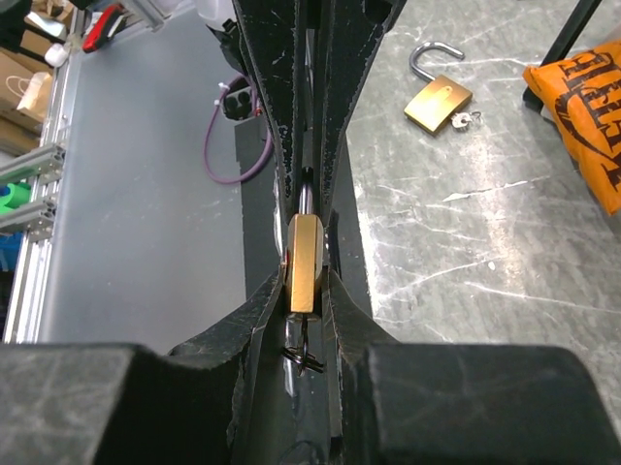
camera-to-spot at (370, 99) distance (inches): 20
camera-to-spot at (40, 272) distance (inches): 25
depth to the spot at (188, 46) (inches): 27
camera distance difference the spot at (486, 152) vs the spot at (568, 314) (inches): 3
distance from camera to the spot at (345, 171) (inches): 19
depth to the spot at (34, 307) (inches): 25
